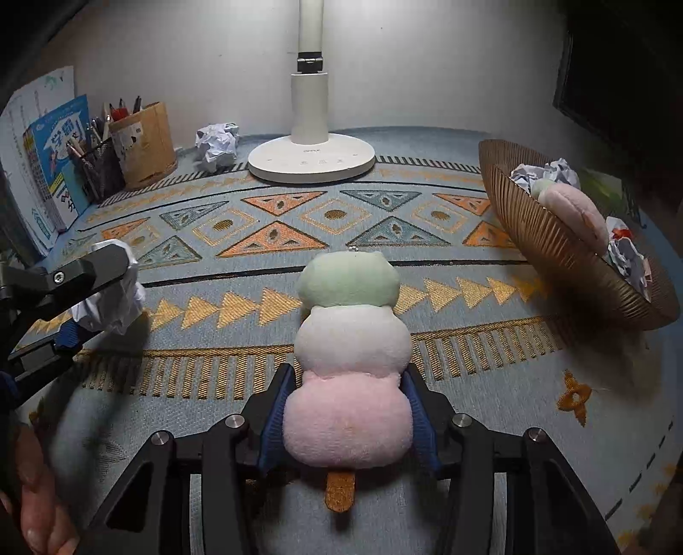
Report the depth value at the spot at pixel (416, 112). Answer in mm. Roughly 328 mm
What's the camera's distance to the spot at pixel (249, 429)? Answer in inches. Roughly 2.9 in
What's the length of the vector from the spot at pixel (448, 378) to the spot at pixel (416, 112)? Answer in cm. Roughly 40.2 cm
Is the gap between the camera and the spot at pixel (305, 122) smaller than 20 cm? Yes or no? No
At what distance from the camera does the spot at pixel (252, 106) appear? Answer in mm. Roughly 297 mm
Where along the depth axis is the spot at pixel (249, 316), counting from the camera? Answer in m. Roughly 0.150 m
